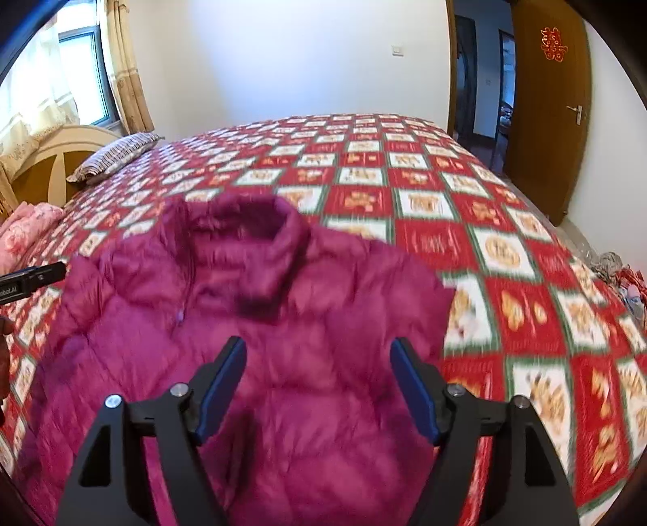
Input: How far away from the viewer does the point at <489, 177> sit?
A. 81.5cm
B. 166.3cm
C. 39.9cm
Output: C. 39.9cm
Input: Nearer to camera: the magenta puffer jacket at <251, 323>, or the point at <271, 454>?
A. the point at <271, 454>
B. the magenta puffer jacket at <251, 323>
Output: A. the point at <271, 454>
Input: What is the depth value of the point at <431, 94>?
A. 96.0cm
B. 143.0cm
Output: B. 143.0cm
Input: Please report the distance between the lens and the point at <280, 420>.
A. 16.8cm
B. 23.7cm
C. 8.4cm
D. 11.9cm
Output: D. 11.9cm
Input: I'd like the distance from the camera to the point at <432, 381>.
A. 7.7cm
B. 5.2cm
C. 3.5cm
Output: A. 7.7cm
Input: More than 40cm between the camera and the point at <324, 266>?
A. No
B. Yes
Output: A. No
